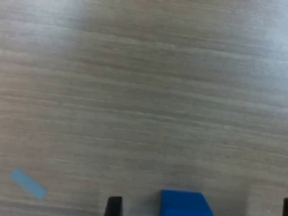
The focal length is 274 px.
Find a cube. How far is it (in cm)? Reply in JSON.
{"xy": [185, 202], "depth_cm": 15.2}
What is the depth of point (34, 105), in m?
0.16
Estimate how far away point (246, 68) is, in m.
0.16
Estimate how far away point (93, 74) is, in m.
0.16
